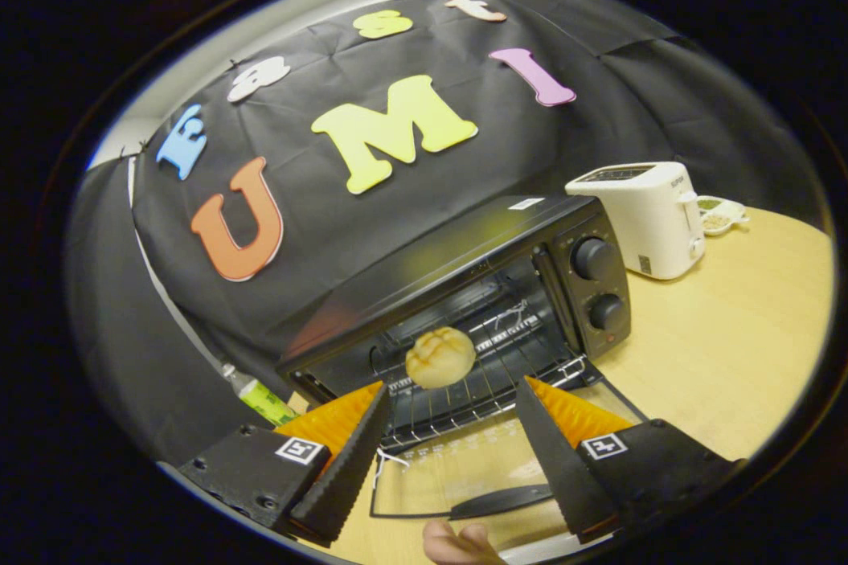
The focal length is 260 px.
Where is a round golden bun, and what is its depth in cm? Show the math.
Location: (440, 357)
Edges: (406, 370), (474, 346)
Size in the image = √((474 - 406)² + (370 - 346)²) = 72 px
Actual size ≈ 6.6 cm
Depth = focal length · actual size / size in the image = 260 · 6.6 / 72 = 23.8 cm
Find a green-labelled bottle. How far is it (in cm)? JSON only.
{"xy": [260, 395], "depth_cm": 32.1}
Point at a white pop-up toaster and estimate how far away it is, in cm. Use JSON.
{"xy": [646, 215], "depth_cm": 23.6}
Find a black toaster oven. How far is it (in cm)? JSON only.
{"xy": [493, 251], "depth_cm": 17.3}
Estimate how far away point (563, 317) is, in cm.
20.8
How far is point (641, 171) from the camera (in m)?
0.254
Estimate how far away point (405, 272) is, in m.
0.241
